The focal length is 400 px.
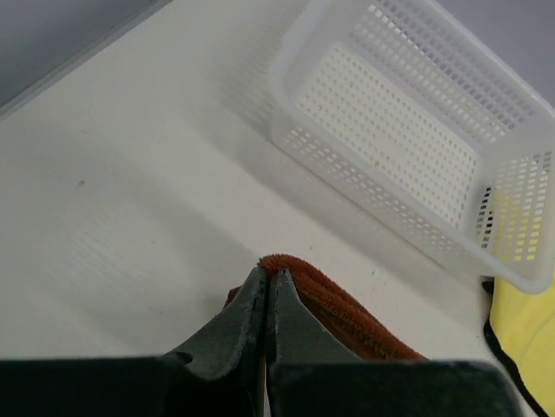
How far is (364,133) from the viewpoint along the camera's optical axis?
488 mm

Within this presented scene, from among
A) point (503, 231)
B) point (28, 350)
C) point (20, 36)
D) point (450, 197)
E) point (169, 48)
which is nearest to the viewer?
point (28, 350)

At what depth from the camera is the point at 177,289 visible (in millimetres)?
353

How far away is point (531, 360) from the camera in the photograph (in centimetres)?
47.9

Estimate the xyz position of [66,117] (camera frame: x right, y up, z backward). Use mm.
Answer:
(-188, 81, -363)

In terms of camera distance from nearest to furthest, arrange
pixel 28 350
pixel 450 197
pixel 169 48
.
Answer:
1. pixel 28 350
2. pixel 169 48
3. pixel 450 197

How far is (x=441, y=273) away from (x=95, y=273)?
373 millimetres

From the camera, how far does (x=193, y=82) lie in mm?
422

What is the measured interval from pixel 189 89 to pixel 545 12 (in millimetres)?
439

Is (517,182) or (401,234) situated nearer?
(401,234)

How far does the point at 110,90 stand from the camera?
1.266 ft

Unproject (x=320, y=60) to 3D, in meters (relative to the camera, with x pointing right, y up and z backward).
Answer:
(0.054, 0.185, -0.497)

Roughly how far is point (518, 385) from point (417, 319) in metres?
0.160

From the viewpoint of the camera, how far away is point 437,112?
0.537 m

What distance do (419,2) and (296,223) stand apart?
0.297 metres

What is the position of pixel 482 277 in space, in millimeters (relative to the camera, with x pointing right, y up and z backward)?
(260, -87, -494)

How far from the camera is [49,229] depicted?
33.1 centimetres

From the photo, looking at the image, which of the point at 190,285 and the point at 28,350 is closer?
the point at 28,350

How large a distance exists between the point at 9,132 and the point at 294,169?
262mm

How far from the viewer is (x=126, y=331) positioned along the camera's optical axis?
329 millimetres

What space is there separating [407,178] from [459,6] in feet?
0.819

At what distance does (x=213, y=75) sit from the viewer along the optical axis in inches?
17.09

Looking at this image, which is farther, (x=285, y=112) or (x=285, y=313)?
(x=285, y=112)
